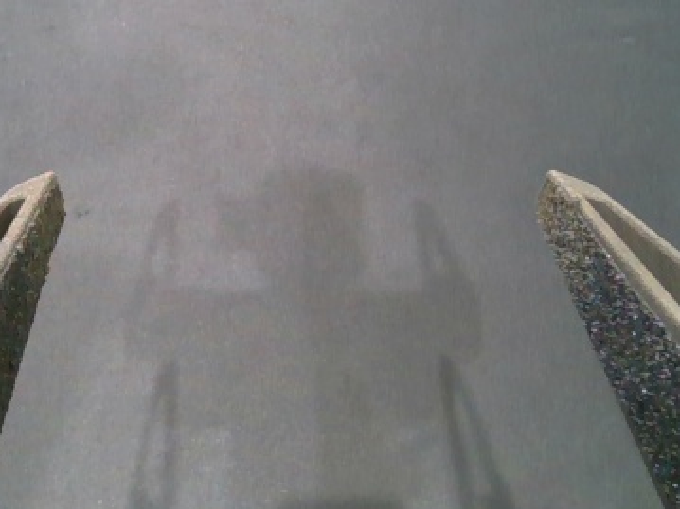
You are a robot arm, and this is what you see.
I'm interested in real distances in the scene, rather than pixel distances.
dist point (330,265) to point (250,148)? Tell me briefly.
Answer:
From point (330,265) to point (250,148) it is 0.063 metres.
What is the depth value of point (552,89)? Tell me briefly.
Answer:
The range from the camera to point (552,89) is 0.285 metres.
Say the depth of point (241,14). Tell me briefly.
Answer:
Point (241,14) sits 0.288 metres from the camera.
Please give distance of point (607,122) from point (552,89). Use a full sentence.
Answer:
Point (552,89) lies at a distance from point (607,122) of about 0.026 metres.
Any idea how far point (6,400) is from point (241,14)? Use a full sentence.
Answer:
Taking depth into account, point (6,400) and point (241,14) are 0.243 metres apart.
What's the camera's distance to point (593,110)? Tell me briefly.
Answer:
Point (593,110) appears at a camera distance of 0.282 metres.
So how far away from us is point (250,148) in this picture? Tell me briefly.
Answer:
The depth of point (250,148) is 0.263 metres.
At what distance from the camera does point (607,122) appear? Tell me briefly.
Answer:
Point (607,122) has a depth from the camera of 0.281 metres.
